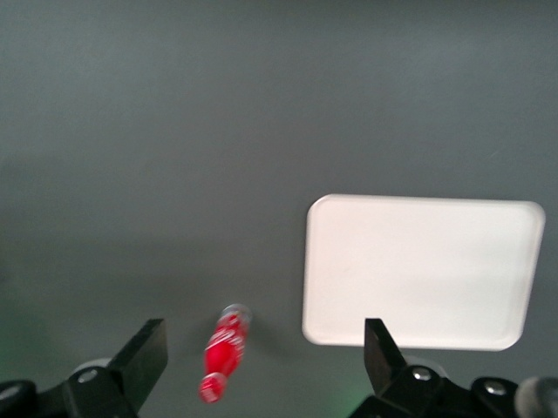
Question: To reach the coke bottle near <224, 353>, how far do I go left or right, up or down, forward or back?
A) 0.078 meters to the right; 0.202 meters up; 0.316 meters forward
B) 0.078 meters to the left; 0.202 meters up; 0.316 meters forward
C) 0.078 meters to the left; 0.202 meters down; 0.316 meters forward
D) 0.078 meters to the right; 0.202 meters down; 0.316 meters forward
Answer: C

